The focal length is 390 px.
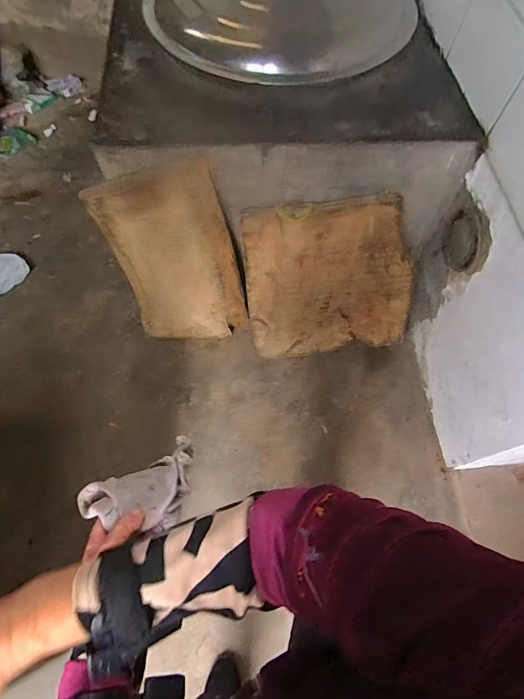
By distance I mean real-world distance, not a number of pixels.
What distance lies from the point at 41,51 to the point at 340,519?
108.81 inches

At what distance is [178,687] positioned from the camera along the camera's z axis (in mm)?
339

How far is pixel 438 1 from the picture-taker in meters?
1.15

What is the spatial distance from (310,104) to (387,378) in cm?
86.9

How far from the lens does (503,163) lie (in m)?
0.90

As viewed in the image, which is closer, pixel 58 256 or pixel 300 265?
pixel 300 265

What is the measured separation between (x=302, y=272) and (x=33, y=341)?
1.02 meters

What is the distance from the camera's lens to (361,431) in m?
1.34

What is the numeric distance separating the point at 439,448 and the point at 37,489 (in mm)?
1312

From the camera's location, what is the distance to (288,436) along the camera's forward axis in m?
1.33

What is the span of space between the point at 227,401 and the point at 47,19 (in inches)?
86.72

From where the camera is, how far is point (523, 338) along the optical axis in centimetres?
89.3

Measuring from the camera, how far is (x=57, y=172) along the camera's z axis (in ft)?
6.30

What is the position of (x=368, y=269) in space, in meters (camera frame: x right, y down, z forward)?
(0.321, -0.241, 1.197)

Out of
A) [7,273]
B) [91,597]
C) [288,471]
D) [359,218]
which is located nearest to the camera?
[91,597]

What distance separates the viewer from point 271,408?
1340 mm

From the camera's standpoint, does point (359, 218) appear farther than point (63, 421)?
No

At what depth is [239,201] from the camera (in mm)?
1037

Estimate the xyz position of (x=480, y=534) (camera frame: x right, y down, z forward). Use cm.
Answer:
(66.3, 56.2, 120.9)

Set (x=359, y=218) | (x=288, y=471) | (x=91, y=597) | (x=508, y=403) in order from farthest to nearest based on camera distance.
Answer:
1. (x=288, y=471)
2. (x=359, y=218)
3. (x=508, y=403)
4. (x=91, y=597)

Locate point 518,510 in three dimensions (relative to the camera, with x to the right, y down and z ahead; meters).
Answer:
(0.808, 0.509, 1.260)

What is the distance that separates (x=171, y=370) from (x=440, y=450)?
920mm

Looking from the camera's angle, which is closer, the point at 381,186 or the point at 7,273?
the point at 381,186
